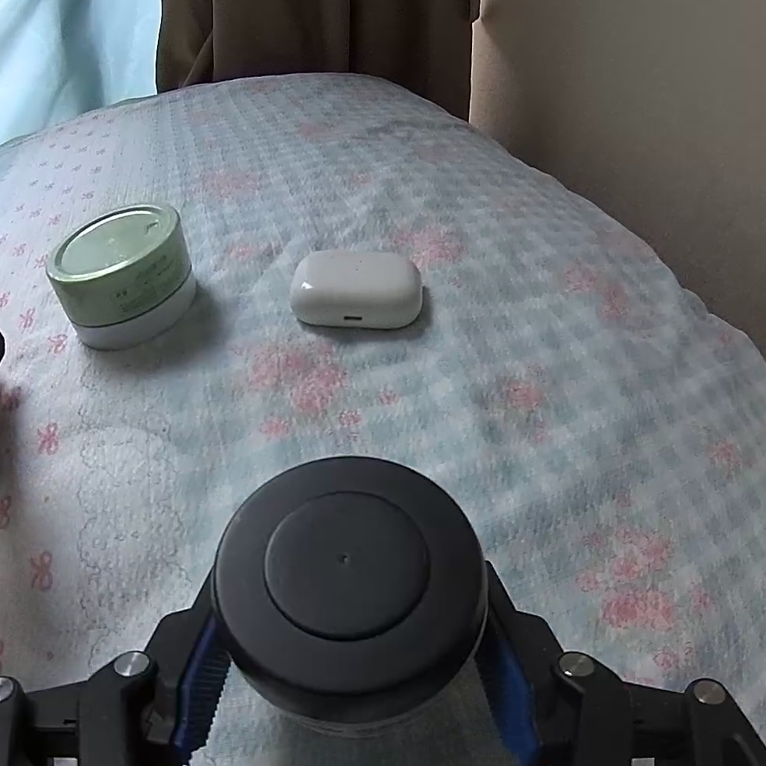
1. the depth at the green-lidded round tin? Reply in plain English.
The estimated depth of the green-lidded round tin from the camera is 0.173 meters.
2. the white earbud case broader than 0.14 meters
no
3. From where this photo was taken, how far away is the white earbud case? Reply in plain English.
The white earbud case appears at a camera distance of 0.195 meters.
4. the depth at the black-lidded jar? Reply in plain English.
Looking through the camera, the black-lidded jar is about 0.081 meters away.
